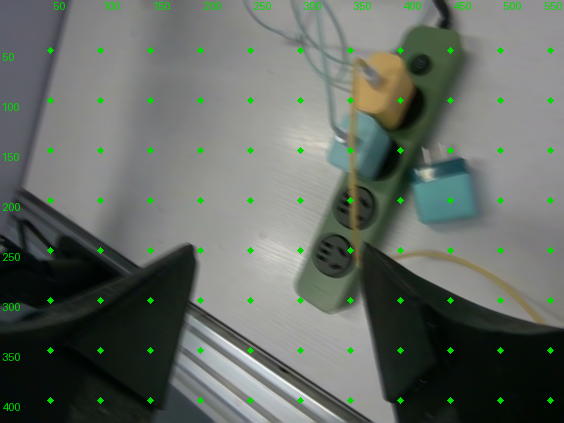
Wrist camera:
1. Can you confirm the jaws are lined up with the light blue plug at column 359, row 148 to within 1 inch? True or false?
False
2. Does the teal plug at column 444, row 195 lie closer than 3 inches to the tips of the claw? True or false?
False
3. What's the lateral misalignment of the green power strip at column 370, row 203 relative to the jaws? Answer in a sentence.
The side-to-side move that centers the gripper on the green power strip at column 370, row 203 is 2.8 inches right.
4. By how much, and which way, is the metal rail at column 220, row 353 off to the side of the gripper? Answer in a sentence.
Measured sideways from the fingers, the position of the metal rail at column 220, row 353 is 2.8 inches left.
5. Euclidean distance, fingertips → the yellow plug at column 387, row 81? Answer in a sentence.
The yellow plug at column 387, row 81 lies roughly 6.3 inches from the fingertips.
